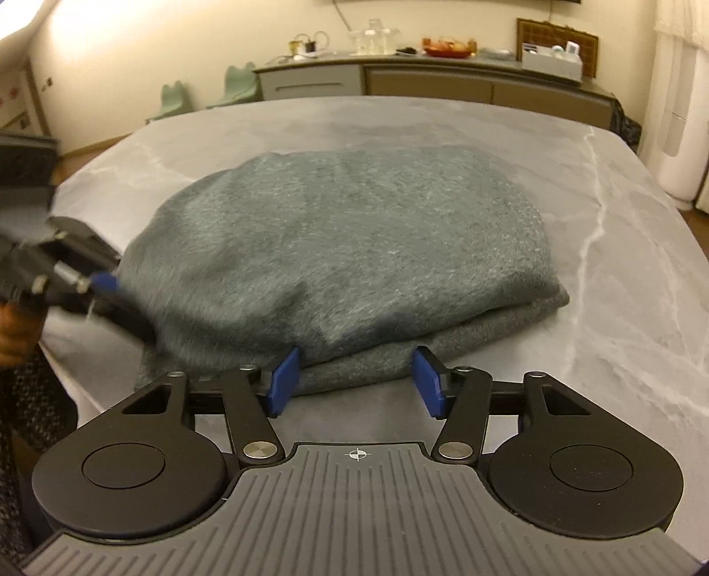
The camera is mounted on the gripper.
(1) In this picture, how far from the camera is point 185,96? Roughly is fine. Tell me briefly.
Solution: Point 185,96 sits about 7 feet away.
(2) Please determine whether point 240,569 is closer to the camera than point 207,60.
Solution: yes
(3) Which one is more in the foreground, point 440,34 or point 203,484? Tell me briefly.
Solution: That would be point 203,484.
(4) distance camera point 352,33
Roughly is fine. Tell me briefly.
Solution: 5 feet or so.
